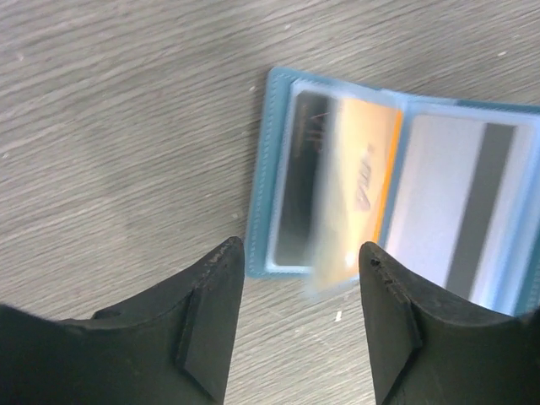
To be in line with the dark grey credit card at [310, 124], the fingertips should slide 0.4 cm right.
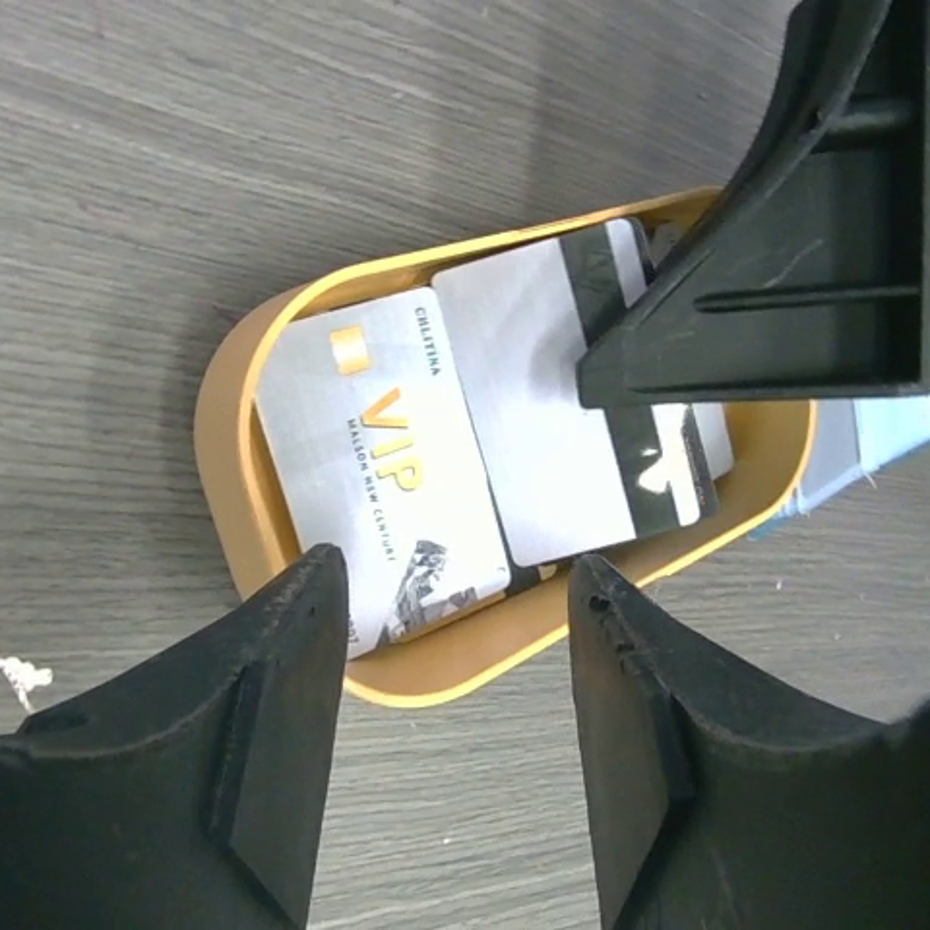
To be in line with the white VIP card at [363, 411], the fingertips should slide 2.4 cm left.
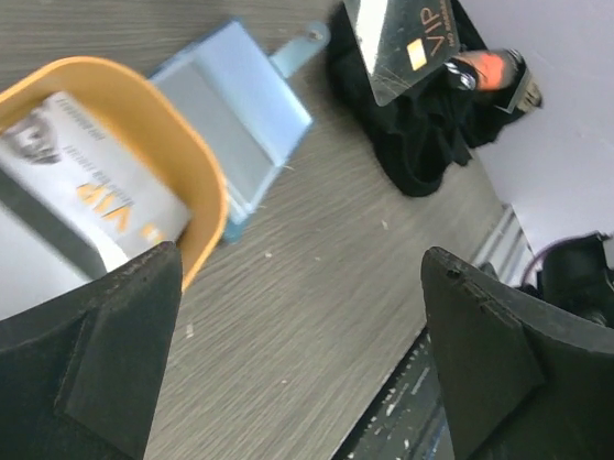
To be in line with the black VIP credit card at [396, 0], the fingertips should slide 3.7 cm right.
